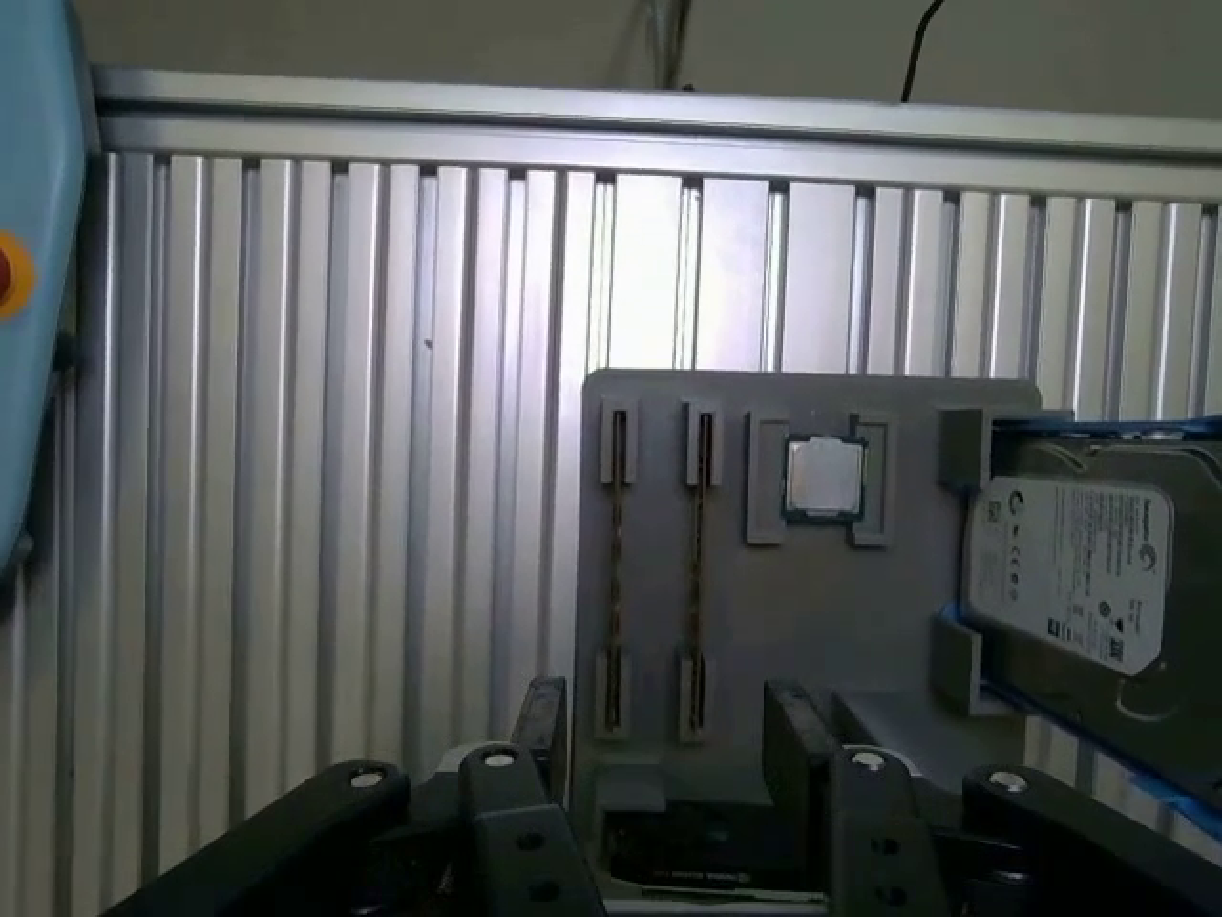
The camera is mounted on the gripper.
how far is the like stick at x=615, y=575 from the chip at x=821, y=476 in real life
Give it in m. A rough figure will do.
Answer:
0.10 metres.
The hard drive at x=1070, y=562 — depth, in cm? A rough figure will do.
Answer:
26 centimetres.
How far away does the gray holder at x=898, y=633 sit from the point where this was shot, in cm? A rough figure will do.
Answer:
34 centimetres.
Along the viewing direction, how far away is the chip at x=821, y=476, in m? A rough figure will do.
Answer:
0.32 metres.
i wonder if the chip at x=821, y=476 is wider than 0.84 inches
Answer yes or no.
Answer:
Yes.
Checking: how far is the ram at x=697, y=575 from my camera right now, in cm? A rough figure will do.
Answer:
33 centimetres.
